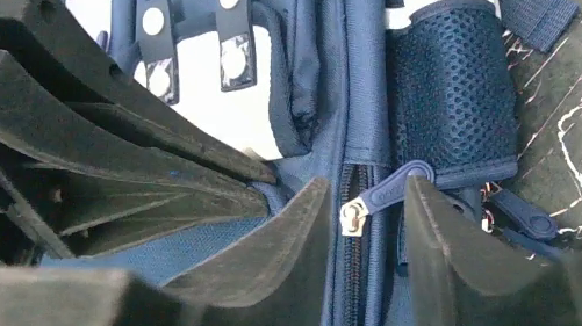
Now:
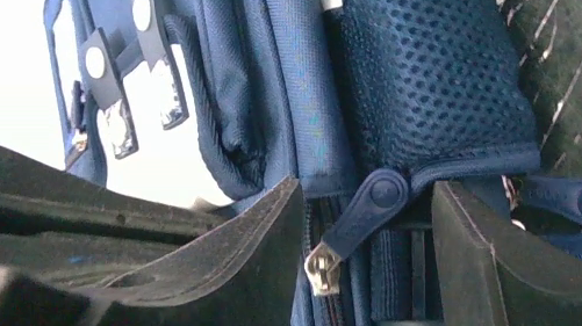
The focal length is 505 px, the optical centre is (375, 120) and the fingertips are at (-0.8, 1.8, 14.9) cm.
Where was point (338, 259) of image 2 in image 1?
[366, 212]
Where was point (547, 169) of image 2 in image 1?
[518, 178]
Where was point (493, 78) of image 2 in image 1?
[499, 105]
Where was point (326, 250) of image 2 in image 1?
[359, 203]
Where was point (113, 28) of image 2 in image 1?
out of view
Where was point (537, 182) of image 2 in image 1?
[505, 195]
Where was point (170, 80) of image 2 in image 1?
[245, 52]
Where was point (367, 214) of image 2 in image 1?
[398, 188]
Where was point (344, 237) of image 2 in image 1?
[375, 199]
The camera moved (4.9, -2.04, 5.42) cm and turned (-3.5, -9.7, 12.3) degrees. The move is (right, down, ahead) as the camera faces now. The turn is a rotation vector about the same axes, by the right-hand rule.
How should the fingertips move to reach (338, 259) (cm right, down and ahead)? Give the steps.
In image 1: (366, 212)
Lens distortion: small
With the camera's turn undone = (366, 212) rotated by (3.5, 9.7, -12.3) degrees = (468, 172)
Disparity in x = 468 − 338 = 130 px
Pixels from centre = 468 − 375 = 93 px
Depth = (focal length × move right − pixels from centre × move ahead) ÷ disparity = (505 × 4.9 − 93 × 5.42) ÷ 130 = (2474.5 − 504.06) ÷ 130 = 1970.44 ÷ 130 = 15.2 cm
Right of the camera = (x − centre x) × depth ÷ focal length = (338 − 375) × 15.2 ÷ 505 = -1.1 cm
Down from the camera = (y − centre y) × depth ÷ focal length = (259 − 120) × 15.2 ÷ 505 = 4.2 cm
Offset = (right, down, depth) − fingertips = (-1.1, 4.2, 15.2) − (-0.8, 1.8, 14.9) = (-0.3, 2.4, 0.3) cm
If I closed now, would that point be between the fingertips? maybe
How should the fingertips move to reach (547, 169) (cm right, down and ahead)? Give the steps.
In image 1: (518, 178)
Lens distortion: small
With the camera's turn undone = (518, 178) rotated by (3.5, 9.7, -12.3) degrees = (621, 107)
Disparity in x = 621 − 547 = 74 px
Pixels from centre = 621 − 375 = 246 px
Depth = (focal length × move right − pixels from centre × move ahead) ÷ disparity = (505 × 4.9 − 246 × 5.42) ÷ 74 = (2474.5 − 1333.32) ÷ 74 = 1141.18 ÷ 74 = 15.4 cm
Right of the camera = (x − centre x) × depth ÷ focal length = (547 − 375) × 15.4 ÷ 505 = 5.2 cm
Down from the camera = (y − centre y) × depth ÷ focal length = (169 − 120) × 15.4 ÷ 505 = 1.5 cm
Offset = (right, down, depth) − fingertips = (5.2, 1.5, 15.4) − (-0.8, 1.8, 14.9) = (6.0, -0.3, 0.5) cm
If I closed now, would that point be between the fingertips? no
